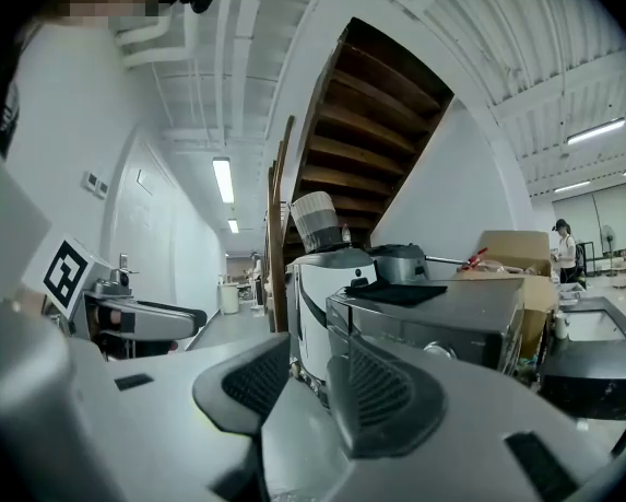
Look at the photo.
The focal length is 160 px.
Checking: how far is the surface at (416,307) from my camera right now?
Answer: The camera is 0.35 m from the surface at (416,307).
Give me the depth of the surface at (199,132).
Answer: The surface at (199,132) sits about 1.26 m away.
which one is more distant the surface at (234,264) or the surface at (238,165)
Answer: My answer is the surface at (234,264).
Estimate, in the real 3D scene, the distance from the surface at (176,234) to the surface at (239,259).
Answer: They're about 2.61 m apart.
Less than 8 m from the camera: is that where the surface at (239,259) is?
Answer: Yes.
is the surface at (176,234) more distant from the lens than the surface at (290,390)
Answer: Yes.
